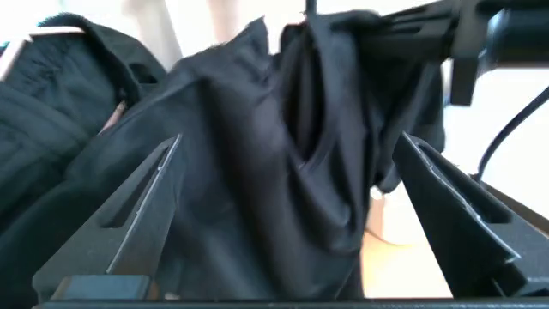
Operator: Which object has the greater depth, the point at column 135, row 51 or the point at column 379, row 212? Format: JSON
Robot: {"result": "point at column 379, row 212"}
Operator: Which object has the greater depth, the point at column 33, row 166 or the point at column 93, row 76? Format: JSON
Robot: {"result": "point at column 93, row 76"}
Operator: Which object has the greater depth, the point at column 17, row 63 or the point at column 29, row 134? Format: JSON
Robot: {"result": "point at column 17, row 63"}
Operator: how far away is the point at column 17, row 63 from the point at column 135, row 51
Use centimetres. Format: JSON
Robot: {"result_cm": 16.1}
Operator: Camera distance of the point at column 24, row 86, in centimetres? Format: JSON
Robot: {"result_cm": 29.0}
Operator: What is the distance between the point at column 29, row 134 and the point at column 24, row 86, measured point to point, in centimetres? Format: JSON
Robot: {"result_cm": 10.1}
